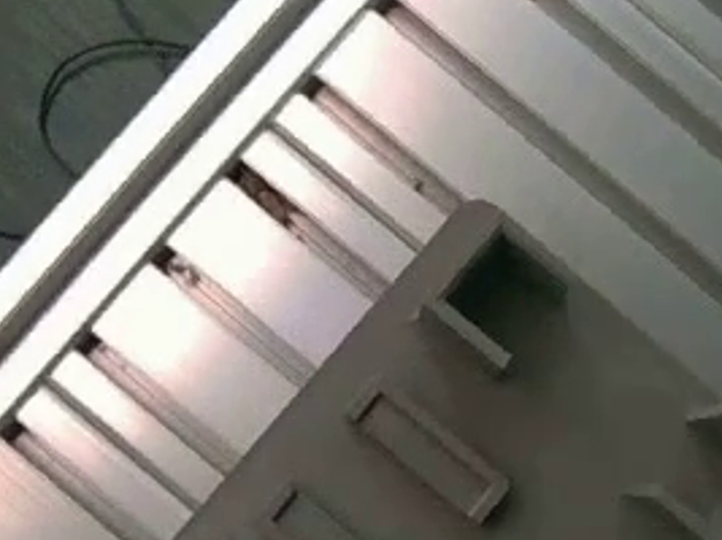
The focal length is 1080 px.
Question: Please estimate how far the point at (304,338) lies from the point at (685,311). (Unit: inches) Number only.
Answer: 5.3

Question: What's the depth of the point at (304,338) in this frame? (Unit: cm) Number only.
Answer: 37.6

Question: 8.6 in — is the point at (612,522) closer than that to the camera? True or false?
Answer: False.

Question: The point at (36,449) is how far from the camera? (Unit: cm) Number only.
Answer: 37.7

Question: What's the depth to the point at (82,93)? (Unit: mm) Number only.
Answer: 1268

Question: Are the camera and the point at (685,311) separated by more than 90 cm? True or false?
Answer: False.

